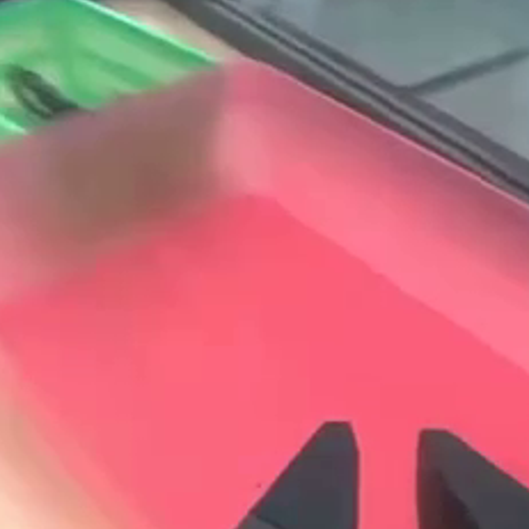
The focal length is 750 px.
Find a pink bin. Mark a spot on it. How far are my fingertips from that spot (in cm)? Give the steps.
Where the fingertips would meet: pixel (403, 474), depth ≈ 10.9 cm
Pink bin: pixel (337, 285), depth ≈ 35.0 cm
Ahead = object depth - fingertip depth = 35.0 - 10.9 = 24.1 cm
Right of the fingertips ≈ -0.7 cm
Down from the fingertips ≈ -4.8 cm
Straight-line distance = √(ahead² + right² + down²) = √(24.1² + (-0.7)² + (-4.8)²) = 24.6 cm
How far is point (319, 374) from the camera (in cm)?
30.8
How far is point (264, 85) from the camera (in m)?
0.36
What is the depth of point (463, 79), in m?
2.41
